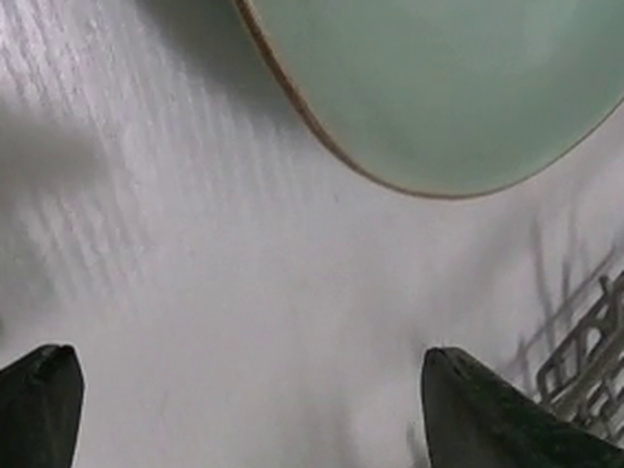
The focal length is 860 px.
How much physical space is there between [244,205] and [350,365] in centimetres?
7.1

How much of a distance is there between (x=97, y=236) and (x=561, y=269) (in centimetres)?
19.3

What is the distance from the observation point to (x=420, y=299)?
247 millimetres

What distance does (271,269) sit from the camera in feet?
0.645

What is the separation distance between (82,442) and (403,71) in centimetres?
10.6

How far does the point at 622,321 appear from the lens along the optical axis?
34.6 cm

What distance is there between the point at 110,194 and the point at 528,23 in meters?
0.122

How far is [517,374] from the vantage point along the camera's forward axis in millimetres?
312

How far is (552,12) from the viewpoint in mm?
226

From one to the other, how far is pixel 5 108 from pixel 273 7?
1.83 inches

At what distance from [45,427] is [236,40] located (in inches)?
3.19

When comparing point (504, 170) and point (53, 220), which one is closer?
point (53, 220)

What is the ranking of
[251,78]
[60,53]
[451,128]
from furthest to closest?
[451,128], [251,78], [60,53]

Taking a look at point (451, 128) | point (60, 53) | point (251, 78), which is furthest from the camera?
point (451, 128)

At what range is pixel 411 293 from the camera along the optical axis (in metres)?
0.242

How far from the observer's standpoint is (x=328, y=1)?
0.168 m

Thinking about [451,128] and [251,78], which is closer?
[251,78]

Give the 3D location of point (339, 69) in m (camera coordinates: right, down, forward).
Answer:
(0.005, -0.031, 0.166)

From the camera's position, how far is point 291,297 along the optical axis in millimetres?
205

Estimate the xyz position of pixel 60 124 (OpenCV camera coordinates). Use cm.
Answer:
(-4.3, -1.8, 14.4)

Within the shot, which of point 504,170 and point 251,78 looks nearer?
point 251,78

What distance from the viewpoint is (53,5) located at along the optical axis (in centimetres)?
13.5

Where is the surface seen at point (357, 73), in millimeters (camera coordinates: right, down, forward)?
(9, -32, 175)
